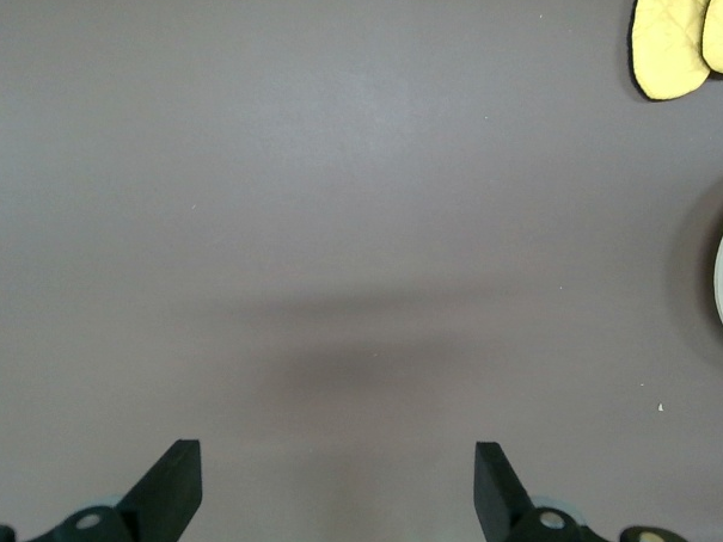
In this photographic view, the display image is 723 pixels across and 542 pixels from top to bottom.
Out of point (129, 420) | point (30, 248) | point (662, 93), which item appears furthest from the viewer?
point (129, 420)

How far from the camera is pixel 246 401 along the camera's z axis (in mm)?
616

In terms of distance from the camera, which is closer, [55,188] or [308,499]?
[55,188]

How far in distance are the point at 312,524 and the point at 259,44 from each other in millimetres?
635

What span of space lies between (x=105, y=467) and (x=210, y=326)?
0.849 feet

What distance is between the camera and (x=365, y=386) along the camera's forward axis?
23.98 inches

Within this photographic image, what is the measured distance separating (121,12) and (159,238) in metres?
0.262

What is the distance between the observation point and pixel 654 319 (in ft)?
1.947

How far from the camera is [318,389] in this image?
610 millimetres

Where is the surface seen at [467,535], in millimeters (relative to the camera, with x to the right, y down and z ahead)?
(152, 379, 651)

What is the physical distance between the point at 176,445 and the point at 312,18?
52.0cm

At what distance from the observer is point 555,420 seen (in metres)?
0.619

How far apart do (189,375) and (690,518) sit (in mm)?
729

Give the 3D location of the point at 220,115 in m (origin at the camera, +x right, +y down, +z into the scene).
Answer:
(-0.168, -0.186, 0.554)

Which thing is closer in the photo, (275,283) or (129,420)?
(275,283)

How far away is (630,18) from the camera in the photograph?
0.534m

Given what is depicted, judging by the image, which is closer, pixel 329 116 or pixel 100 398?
pixel 329 116

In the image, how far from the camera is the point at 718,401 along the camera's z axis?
2.010 feet

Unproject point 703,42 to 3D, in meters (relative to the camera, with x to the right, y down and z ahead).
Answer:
(0.394, -0.264, 0.527)

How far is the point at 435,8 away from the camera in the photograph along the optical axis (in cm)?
53.2

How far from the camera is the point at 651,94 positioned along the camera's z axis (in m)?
0.538

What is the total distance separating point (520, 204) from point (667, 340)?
27.2cm

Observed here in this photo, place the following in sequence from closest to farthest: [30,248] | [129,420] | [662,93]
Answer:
1. [662,93]
2. [30,248]
3. [129,420]
